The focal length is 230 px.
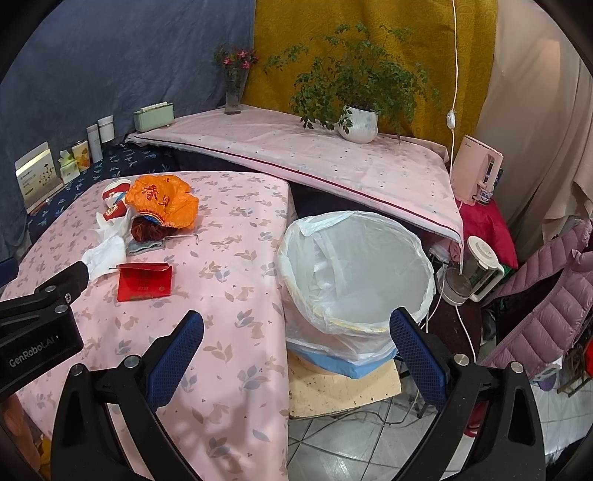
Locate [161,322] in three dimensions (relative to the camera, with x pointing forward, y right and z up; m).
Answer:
(0.240, -0.171, -0.092)

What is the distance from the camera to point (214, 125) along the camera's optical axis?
2.829 feet

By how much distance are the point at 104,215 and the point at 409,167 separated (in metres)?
0.85

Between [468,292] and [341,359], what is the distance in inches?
24.41

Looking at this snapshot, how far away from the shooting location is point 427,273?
0.33m

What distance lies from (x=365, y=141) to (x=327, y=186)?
0.42 meters

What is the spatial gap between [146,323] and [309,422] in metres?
0.80

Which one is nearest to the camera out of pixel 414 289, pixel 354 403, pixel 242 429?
pixel 242 429

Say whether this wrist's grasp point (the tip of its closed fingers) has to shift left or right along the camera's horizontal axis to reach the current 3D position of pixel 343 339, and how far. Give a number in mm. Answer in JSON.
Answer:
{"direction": "right", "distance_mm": 55}

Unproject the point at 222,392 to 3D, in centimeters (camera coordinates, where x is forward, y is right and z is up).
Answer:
(19.2, -7.7, -14.6)

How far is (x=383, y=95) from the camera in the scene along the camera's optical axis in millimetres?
601

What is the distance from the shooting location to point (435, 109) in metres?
0.72

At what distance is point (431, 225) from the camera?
1.396 ft

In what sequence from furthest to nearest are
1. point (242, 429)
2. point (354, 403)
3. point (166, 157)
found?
point (166, 157) > point (354, 403) > point (242, 429)

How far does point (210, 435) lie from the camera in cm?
15.4

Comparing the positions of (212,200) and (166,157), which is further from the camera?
(166,157)

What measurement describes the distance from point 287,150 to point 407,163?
42.3 cm

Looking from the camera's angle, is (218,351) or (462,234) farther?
(462,234)

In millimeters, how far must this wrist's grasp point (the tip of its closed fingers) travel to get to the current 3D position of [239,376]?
139

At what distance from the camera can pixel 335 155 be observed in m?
0.65

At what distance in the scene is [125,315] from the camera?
0.23m

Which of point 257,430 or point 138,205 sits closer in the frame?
point 257,430

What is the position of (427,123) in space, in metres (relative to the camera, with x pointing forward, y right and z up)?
(0.787, 0.575, 0.557)

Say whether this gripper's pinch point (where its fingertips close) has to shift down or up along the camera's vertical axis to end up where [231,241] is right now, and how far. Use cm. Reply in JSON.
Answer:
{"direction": "up", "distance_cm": 4.8}

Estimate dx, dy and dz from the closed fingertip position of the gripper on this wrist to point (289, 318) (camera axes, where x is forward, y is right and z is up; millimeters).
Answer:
(170, -12, -57)

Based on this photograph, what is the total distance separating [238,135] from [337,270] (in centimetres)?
60.4

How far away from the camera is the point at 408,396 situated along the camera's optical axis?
78.0 centimetres
